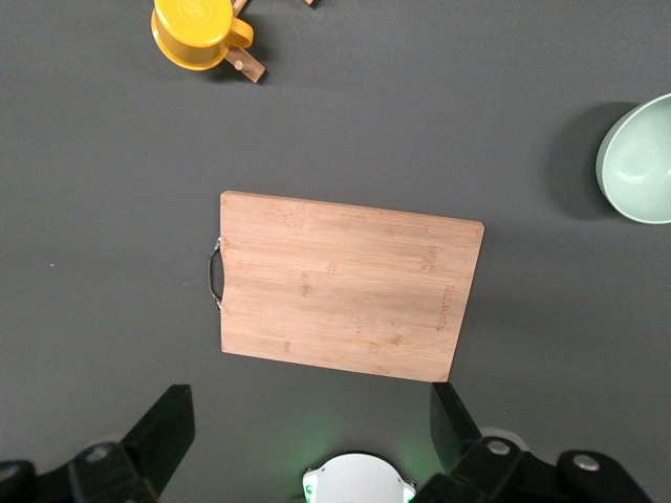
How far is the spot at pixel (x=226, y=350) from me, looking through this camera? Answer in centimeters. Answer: 59.5cm.
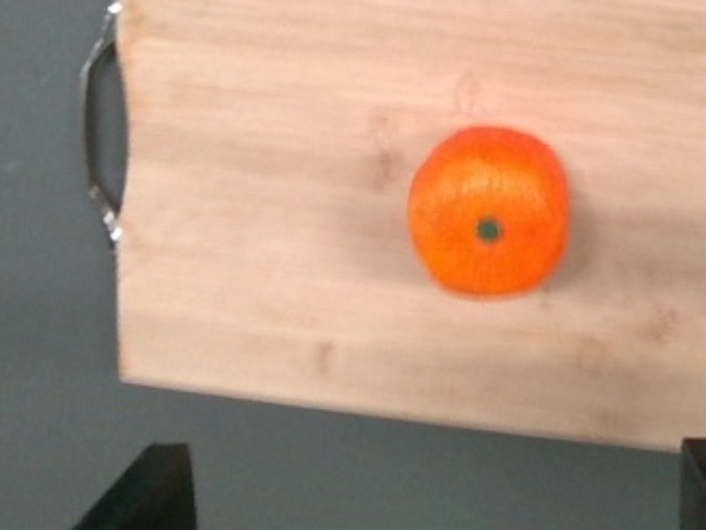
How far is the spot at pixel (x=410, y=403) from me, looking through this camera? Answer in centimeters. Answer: 40.4cm.
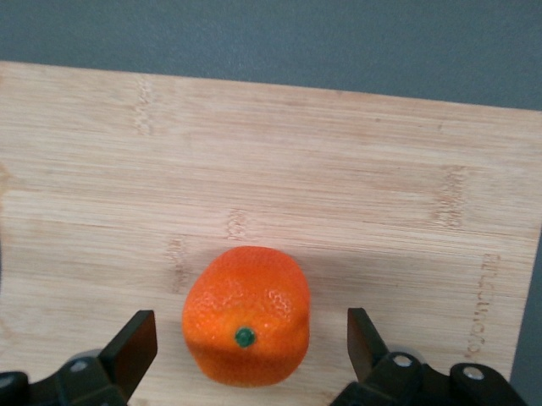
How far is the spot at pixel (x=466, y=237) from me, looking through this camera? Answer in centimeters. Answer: 19.3cm.
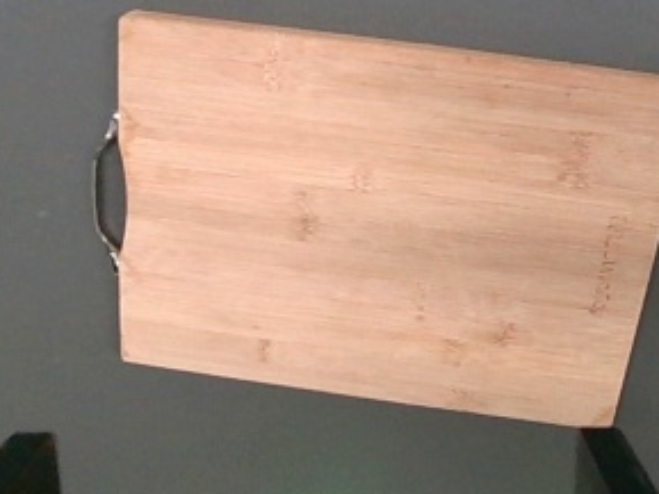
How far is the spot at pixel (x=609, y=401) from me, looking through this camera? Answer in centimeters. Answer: 57.6cm.
